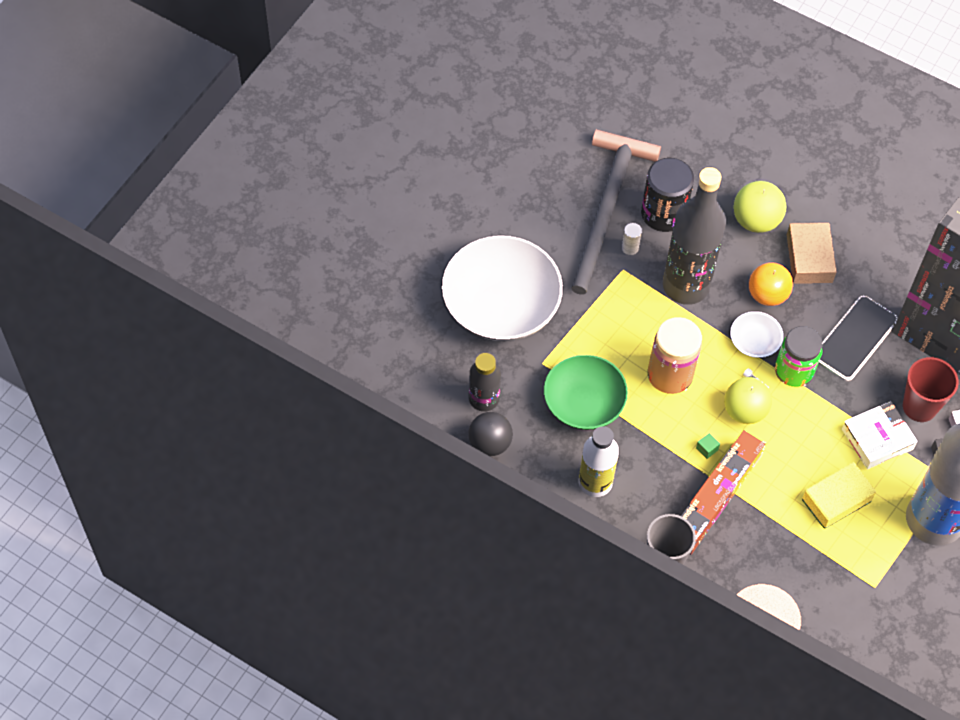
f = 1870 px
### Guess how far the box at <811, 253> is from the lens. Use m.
2.97

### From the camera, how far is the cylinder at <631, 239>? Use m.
2.96

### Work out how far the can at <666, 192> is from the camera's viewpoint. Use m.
2.93

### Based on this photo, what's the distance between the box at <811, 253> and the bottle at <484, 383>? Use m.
0.59

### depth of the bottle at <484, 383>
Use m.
2.79

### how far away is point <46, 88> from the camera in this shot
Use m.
3.53

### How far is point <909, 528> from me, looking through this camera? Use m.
2.78

